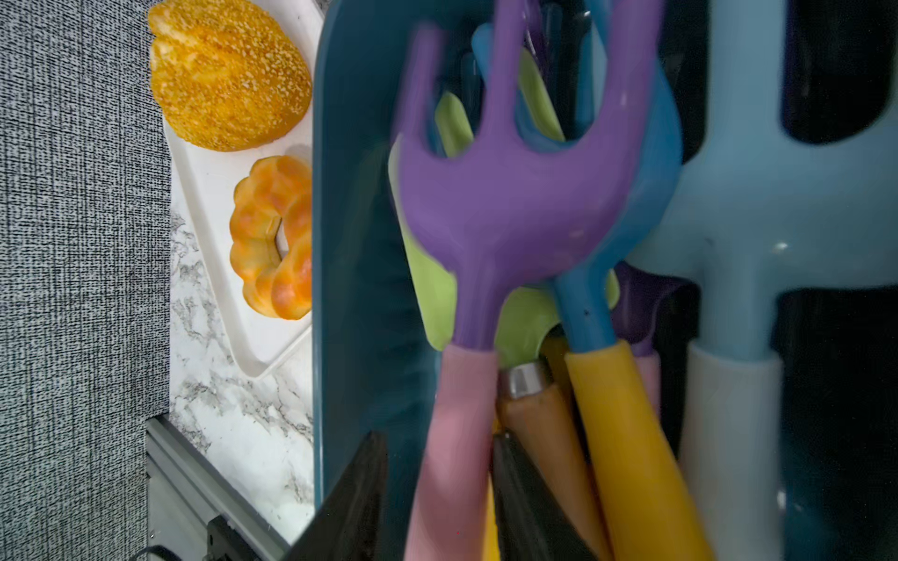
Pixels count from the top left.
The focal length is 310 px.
If this photo were mirrored by mistake, on which side of the white handle at x=733, y=440 would the rake at x=510, y=209 appear, left or right?
Answer: right
To slide the yellow handle at x=629, y=433 toward the centre of the photo, which side of it should you push on, left or right?
Answer: right
If paint floods the photo upward from the bottom, does the rake at x=510, y=209 stay clear of it longer than the yellow handle at x=629, y=433?
Answer: yes
If the column index for the rake at x=510, y=209 were accidentally copied from the white handle at x=733, y=440, would it be too large or too small, with columns numbered left to right?
Answer: too large
